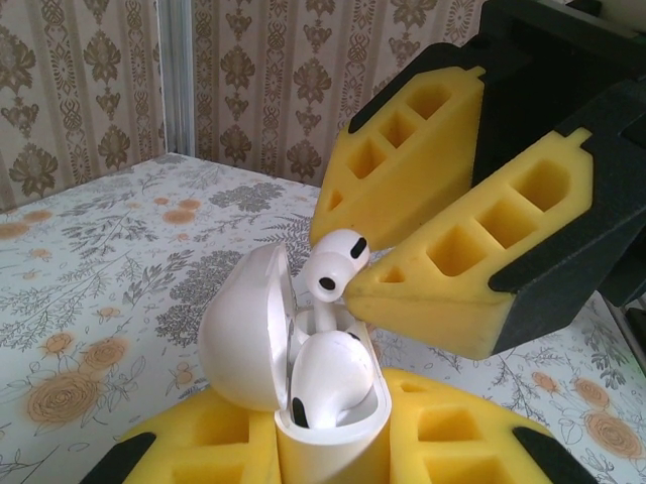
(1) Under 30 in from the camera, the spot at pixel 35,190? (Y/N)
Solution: Y
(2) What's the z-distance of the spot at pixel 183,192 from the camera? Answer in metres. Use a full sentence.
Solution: Along the camera's viewing axis, the spot at pixel 183,192 is 0.584 m out.
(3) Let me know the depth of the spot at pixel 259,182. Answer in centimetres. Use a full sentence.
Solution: The camera sees the spot at pixel 259,182 at a depth of 65.7 cm.
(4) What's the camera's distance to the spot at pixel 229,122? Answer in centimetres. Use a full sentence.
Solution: From the viewpoint of this photo, the spot at pixel 229,122 is 74.4 cm away.
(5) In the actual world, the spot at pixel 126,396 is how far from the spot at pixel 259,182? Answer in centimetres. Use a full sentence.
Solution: Going straight from the spot at pixel 126,396 to the spot at pixel 259,182 covers 43.9 cm.
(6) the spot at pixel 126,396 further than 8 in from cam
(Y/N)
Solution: Y
